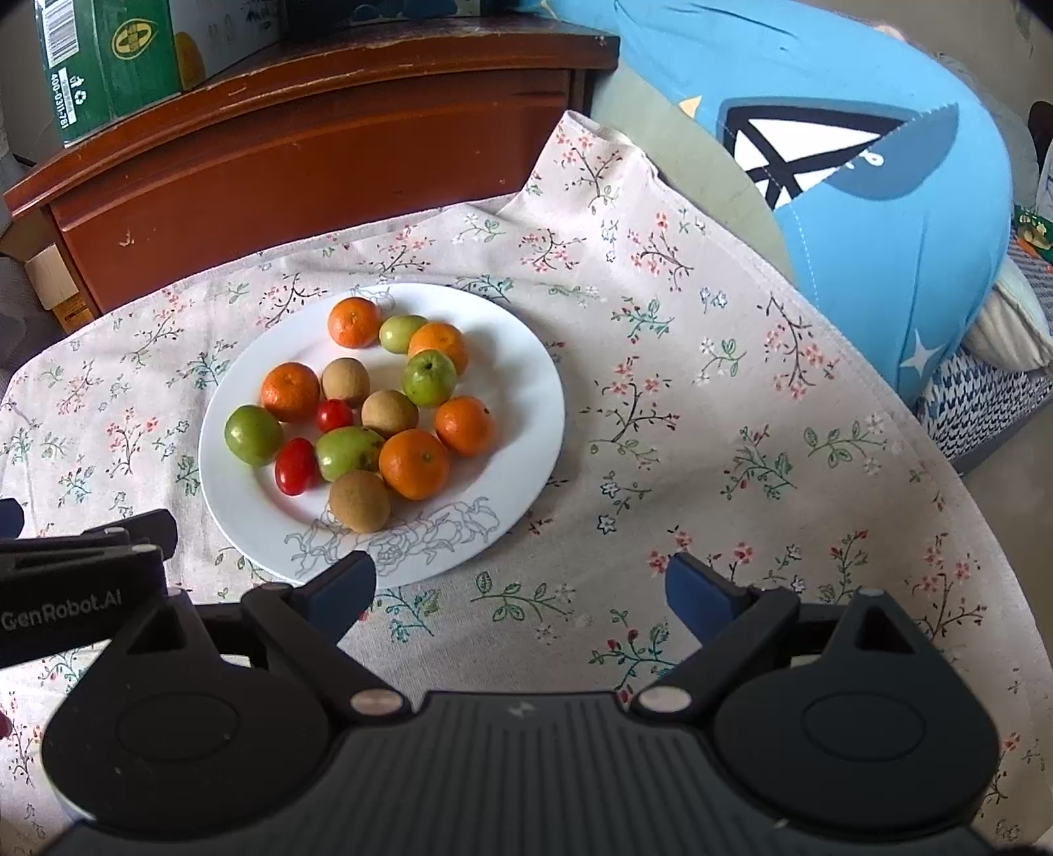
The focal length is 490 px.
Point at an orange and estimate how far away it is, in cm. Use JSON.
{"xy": [414, 461], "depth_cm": 21.3}
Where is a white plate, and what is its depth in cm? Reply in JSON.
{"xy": [290, 536], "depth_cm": 20.9}
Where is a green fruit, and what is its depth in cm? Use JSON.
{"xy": [254, 435], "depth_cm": 21.8}
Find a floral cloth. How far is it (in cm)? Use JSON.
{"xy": [729, 432], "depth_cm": 25.8}
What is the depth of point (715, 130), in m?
0.216
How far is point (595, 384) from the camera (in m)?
0.284
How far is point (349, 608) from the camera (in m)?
0.111
